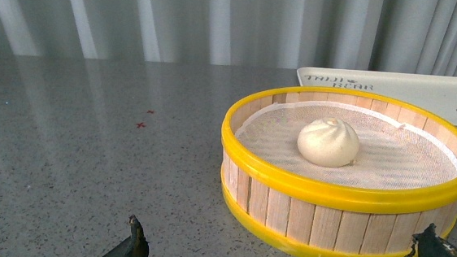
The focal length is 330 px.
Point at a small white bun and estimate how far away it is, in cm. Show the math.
Location: (328, 141)
Endpoints: (298, 142), (359, 142)
Apparent size = 359 − 298 = 61 px
True size ≈ 5.6 cm
Distance = focal length × true size / apparent size = 330 × 5.6 / 61 = 30.3 cm
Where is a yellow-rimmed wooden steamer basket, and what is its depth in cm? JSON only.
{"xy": [347, 227], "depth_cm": 21.4}
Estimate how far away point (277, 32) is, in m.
0.698
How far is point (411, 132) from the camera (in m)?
0.344
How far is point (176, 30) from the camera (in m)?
0.689
